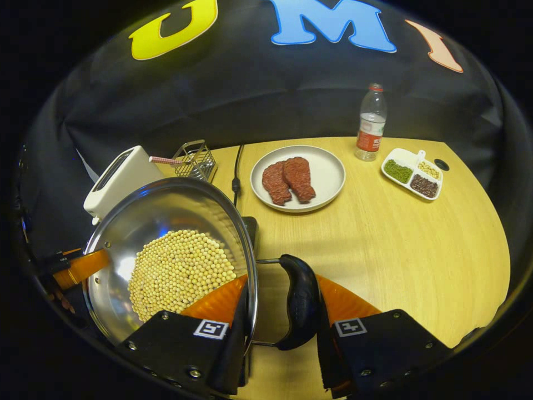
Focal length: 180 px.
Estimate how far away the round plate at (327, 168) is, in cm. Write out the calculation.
True span ≈ 20.6 cm
Edges: (250, 178), (345, 178)
Span in pixels = 345 - 250 = 95 px
Depth = focal length * true span / span in pixels = 180 * 20.6 / 95 = 39.0 cm
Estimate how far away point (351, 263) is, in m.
0.257
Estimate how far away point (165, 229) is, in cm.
21.6
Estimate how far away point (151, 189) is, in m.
0.192
